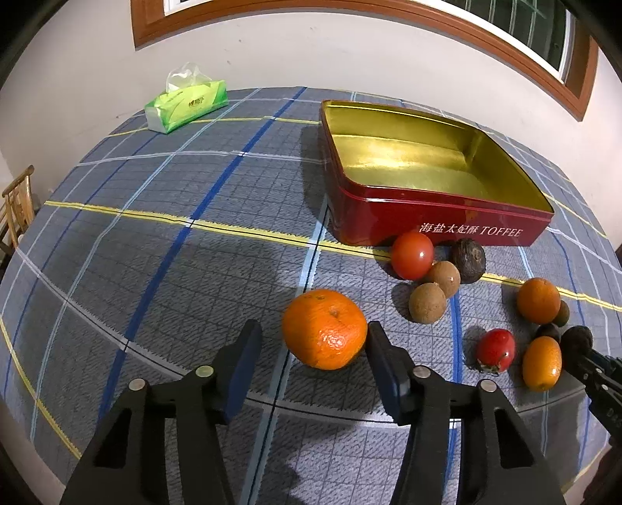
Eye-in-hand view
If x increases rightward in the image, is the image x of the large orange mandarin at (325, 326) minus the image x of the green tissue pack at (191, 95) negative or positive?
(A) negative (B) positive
B
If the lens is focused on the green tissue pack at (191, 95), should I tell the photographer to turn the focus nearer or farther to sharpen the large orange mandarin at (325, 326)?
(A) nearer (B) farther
A
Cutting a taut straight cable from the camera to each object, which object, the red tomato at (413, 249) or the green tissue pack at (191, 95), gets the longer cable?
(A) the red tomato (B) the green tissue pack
B
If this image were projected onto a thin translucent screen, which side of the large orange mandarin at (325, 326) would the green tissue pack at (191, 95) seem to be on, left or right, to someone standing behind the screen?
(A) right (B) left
A
